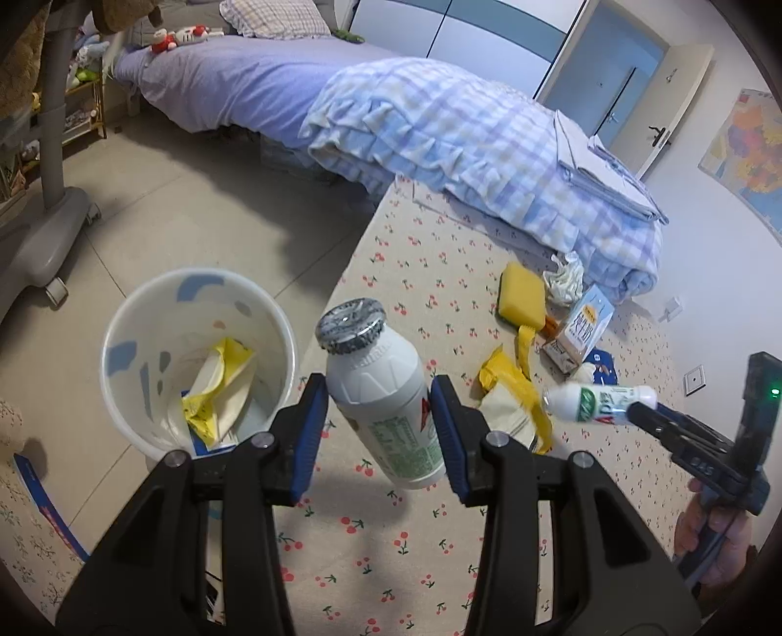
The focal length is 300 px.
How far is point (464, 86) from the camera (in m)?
0.417
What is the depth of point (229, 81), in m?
0.558
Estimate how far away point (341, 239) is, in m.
0.794
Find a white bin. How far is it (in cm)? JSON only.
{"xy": [147, 304], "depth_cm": 22.8}
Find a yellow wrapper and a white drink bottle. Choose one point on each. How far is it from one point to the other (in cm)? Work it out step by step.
Yellow wrapper: at (216, 387), depth ≈ 29.0 cm
White drink bottle: at (377, 362), depth ≈ 9.9 cm
Offset in the image plane ≈ 19.1 cm
Depth offset = 29.0 - 9.9 = 19.1 cm
Distance = √(offset in the image plane² + depth offset²) = √(19.1² + 19.1²) = 27.0 cm
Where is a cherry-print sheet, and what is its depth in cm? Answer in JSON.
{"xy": [391, 553], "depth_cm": 16.5}
